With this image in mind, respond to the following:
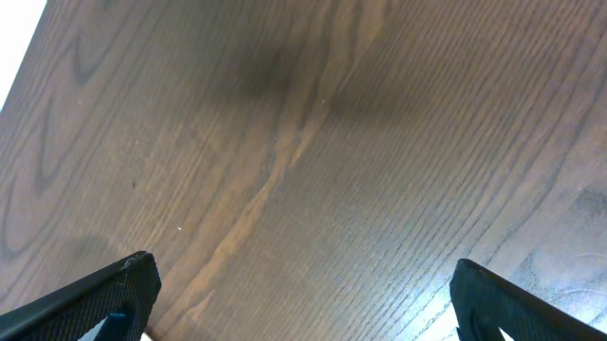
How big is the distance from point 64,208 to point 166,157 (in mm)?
161

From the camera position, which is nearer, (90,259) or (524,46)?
(524,46)

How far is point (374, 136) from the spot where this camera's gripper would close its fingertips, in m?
0.176

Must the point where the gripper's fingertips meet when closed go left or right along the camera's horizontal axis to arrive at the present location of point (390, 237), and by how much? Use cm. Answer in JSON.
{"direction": "right", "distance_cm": 7.2}

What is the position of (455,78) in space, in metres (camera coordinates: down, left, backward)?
(-0.068, -0.116, -0.229)

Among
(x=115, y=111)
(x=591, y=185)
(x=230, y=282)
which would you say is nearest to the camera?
(x=591, y=185)

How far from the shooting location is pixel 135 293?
0.281 feet

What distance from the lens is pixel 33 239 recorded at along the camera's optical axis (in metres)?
0.379

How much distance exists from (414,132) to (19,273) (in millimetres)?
496

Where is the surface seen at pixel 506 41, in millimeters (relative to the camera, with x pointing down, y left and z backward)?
(-92, -148, -218)

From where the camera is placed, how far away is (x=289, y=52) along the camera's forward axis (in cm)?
26.9

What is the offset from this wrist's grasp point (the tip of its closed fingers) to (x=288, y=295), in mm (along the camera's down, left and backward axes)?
(77, 10, -179)

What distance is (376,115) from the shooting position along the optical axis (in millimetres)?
247

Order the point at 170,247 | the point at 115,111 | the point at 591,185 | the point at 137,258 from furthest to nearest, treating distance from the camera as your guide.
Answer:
the point at 115,111 → the point at 170,247 → the point at 591,185 → the point at 137,258

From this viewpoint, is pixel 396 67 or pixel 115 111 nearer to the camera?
pixel 396 67

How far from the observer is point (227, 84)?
28.9 centimetres

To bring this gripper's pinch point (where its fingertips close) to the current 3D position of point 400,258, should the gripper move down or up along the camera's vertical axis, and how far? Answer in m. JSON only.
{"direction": "down", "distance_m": 0.036}

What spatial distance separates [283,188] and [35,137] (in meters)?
0.332

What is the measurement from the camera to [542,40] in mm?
212

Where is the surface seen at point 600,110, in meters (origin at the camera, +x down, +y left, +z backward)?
(-0.039, -0.200, -0.203)

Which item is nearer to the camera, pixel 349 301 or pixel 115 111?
pixel 349 301

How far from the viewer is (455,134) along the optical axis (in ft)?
0.754

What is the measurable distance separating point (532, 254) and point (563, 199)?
0.044 m

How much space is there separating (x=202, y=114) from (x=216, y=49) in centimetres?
6.3

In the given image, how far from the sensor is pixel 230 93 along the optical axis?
288 millimetres

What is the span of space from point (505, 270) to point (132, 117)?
14.49 inches

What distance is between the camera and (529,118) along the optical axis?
21.5 centimetres
